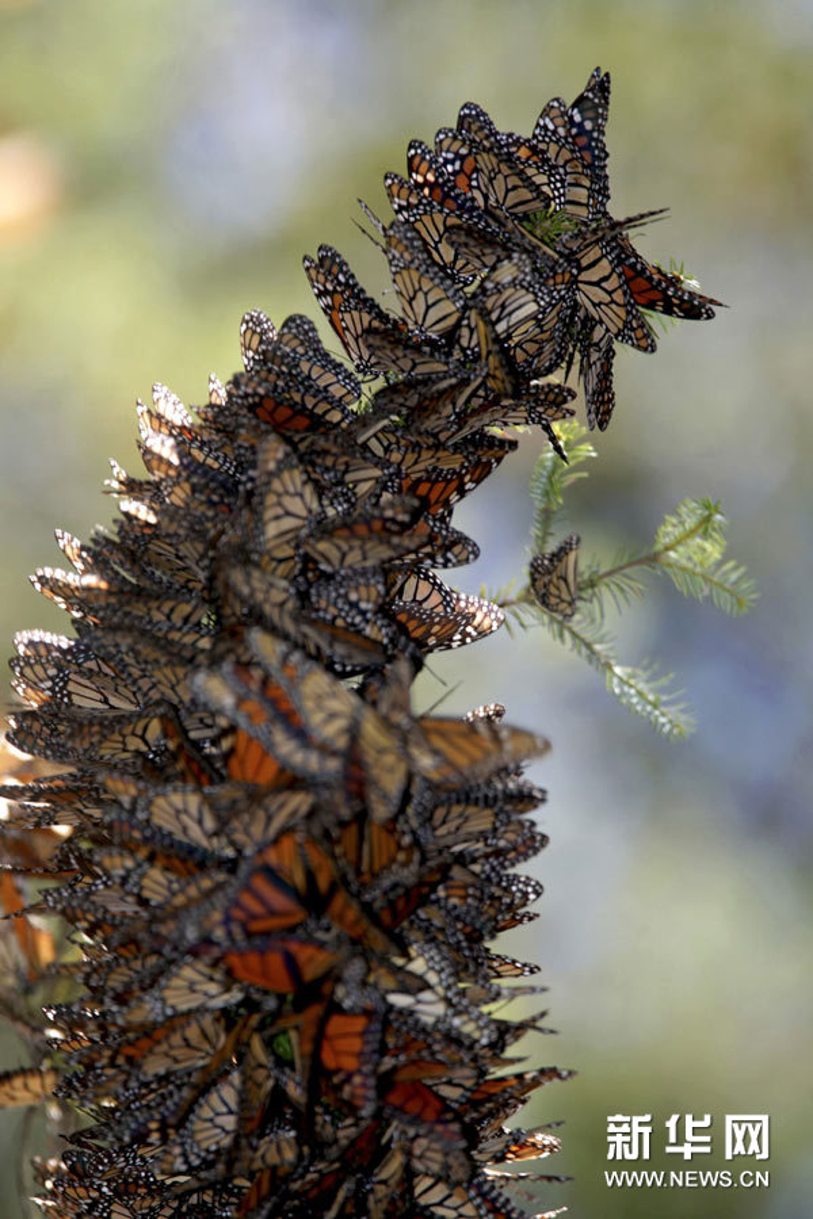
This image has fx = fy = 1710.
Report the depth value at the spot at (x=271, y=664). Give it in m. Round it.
0.49
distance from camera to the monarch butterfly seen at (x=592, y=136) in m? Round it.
0.59
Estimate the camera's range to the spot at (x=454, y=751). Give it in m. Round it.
0.48
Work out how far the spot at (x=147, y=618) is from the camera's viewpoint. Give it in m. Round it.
0.55
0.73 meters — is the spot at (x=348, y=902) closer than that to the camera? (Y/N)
Y.
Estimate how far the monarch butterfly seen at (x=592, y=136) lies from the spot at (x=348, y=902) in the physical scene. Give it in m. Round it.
0.28
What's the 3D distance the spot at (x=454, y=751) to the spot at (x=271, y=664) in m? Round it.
0.06
